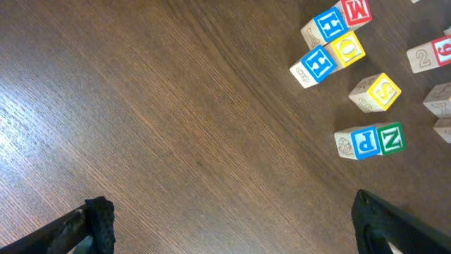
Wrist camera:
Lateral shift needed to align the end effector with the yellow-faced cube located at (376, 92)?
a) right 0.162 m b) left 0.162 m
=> a
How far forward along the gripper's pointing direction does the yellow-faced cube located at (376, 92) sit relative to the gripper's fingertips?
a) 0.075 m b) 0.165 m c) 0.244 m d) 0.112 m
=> b
